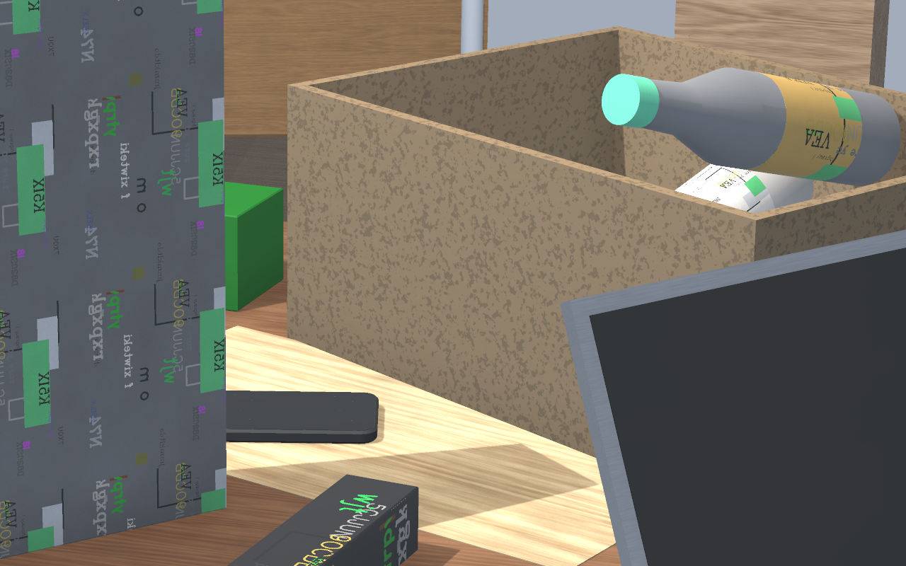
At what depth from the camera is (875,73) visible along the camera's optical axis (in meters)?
3.04

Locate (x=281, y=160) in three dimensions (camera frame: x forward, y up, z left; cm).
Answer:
(569.3, 25.3, 35.6)

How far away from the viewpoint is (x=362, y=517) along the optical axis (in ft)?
4.62

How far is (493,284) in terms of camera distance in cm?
163.8

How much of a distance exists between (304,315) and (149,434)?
1.057 feet

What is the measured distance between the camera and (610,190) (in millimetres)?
1548

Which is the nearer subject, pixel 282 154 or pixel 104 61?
pixel 104 61

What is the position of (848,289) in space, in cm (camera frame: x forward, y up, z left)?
(136.8, -0.3, -19.7)

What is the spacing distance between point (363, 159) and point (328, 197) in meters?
0.05

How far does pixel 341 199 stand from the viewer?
1.73 meters

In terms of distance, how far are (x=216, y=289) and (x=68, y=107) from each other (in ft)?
0.46

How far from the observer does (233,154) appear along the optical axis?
18.818ft

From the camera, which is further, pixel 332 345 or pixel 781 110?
pixel 332 345

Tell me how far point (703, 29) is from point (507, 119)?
1180 mm

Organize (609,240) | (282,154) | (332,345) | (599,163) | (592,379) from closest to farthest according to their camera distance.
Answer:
(592,379) → (609,240) → (332,345) → (599,163) → (282,154)

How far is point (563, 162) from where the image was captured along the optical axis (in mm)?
1578

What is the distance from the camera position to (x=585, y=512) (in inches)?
59.75

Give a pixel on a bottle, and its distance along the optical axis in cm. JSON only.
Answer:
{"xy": [764, 123], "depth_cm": 164.6}
